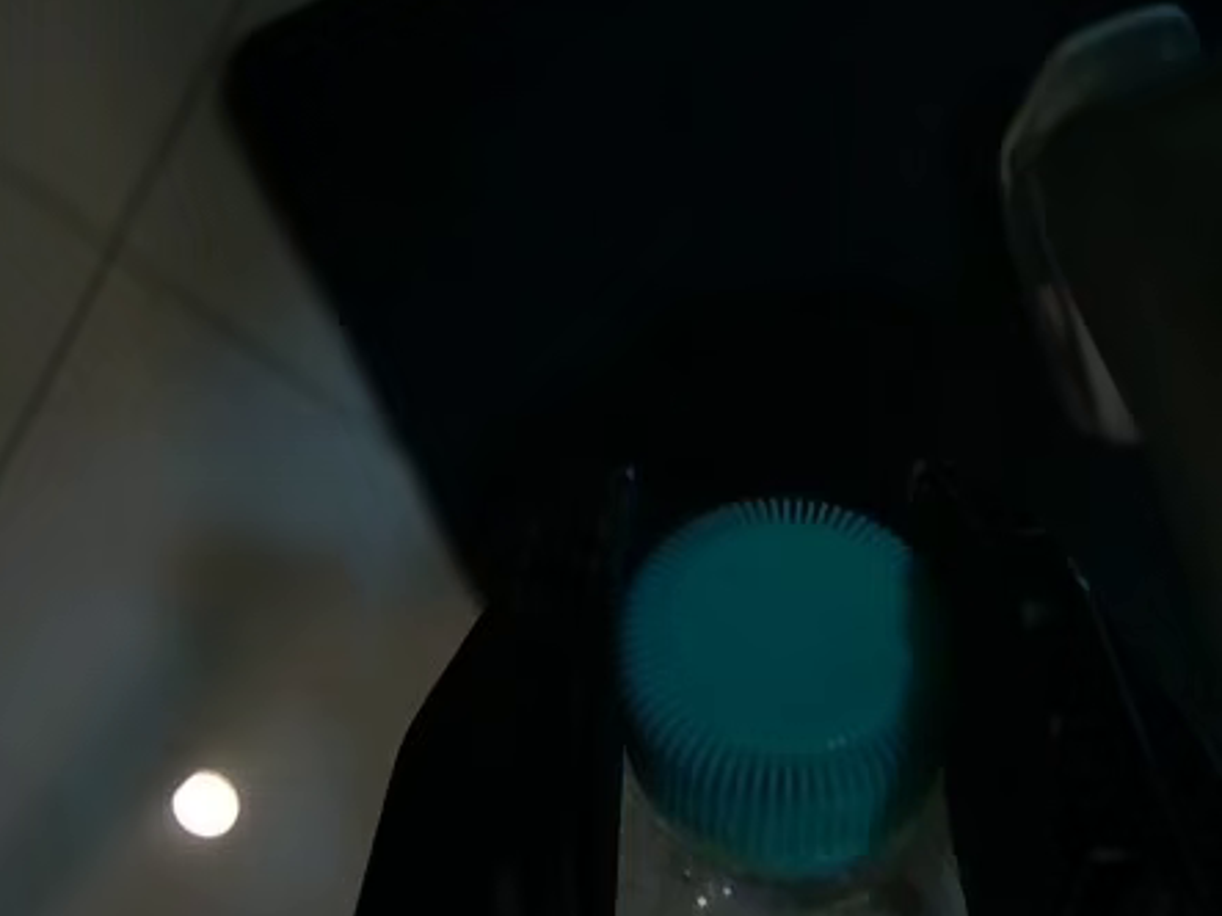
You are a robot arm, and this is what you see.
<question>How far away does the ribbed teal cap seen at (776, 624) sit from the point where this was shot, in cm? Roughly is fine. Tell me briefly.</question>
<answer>In camera coordinates, the ribbed teal cap seen at (776, 624) has a depth of 9 cm.</answer>
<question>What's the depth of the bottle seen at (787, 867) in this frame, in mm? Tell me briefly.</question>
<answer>From the viewpoint of this photo, the bottle seen at (787, 867) is 85 mm away.</answer>
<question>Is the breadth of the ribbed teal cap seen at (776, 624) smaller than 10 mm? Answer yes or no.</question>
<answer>no</answer>
